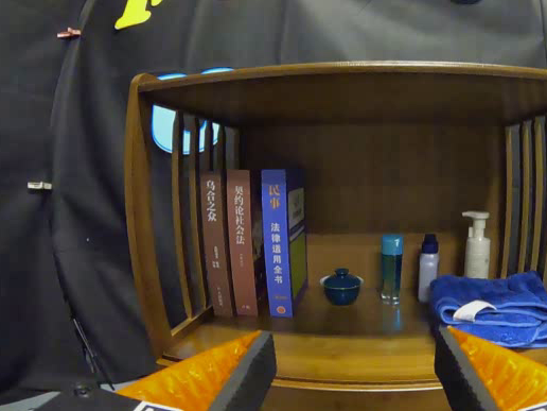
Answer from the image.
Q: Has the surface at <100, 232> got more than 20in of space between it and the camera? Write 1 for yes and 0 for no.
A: 1
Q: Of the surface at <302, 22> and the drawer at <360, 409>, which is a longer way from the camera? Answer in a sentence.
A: Measured from the camera, the farther of the surface at <302, 22> and the drawer at <360, 409> is the surface at <302, 22>.
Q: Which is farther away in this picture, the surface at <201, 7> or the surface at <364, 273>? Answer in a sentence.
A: Checking the surface at <201, 7> against the surface at <364, 273>, the farther from the camera turns out to be the surface at <201, 7>.
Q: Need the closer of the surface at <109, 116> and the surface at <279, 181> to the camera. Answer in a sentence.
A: Of the surface at <109, 116> and the surface at <279, 181>, nearest the camera position is the surface at <279, 181>.
